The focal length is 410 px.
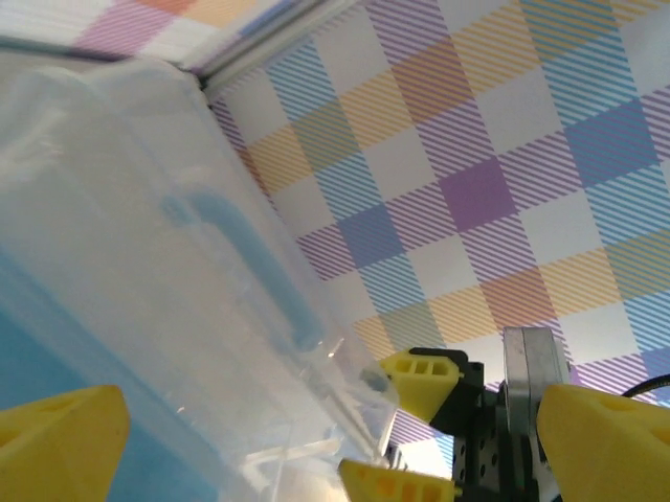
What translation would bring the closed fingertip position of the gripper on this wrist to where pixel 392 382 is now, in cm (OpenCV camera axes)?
(4.1, 5.1, 18.0)

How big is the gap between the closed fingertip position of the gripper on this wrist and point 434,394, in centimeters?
19.8

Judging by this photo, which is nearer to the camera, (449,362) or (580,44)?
(449,362)

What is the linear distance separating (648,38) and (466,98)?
213 mm

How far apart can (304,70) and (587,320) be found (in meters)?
0.569

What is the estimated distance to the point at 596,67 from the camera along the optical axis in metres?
0.513

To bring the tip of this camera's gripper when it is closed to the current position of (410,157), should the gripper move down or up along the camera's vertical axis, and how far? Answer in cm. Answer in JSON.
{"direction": "up", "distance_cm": 17.8}

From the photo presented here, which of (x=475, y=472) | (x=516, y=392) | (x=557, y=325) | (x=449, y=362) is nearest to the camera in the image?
(x=516, y=392)

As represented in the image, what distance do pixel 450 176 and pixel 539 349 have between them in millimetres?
444

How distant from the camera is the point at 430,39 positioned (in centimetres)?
56.0

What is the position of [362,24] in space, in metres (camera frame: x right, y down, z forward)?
(0.048, -0.325, 0.582)

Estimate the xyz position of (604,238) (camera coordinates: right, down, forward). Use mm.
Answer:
(384, -19, 567)

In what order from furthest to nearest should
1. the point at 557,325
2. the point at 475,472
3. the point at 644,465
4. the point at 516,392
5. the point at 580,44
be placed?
the point at 557,325, the point at 580,44, the point at 475,472, the point at 516,392, the point at 644,465

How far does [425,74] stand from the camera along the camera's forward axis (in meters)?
0.576

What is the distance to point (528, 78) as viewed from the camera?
53.9cm

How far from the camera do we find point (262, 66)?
0.640 metres

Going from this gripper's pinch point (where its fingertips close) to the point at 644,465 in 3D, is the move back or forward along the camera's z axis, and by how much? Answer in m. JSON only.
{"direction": "back", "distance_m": 0.029}

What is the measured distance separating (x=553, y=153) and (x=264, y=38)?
1.453 ft

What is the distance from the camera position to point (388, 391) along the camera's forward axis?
27.4 centimetres

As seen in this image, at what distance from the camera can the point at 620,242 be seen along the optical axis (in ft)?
1.846

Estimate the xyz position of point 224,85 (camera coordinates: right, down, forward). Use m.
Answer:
(-0.167, -0.268, 0.656)

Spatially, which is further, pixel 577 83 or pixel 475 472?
pixel 577 83

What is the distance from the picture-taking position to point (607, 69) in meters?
0.510

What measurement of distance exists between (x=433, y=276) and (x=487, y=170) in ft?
0.594

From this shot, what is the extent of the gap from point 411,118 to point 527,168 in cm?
17.7

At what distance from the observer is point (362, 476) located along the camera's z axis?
217mm

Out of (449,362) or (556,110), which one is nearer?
(449,362)
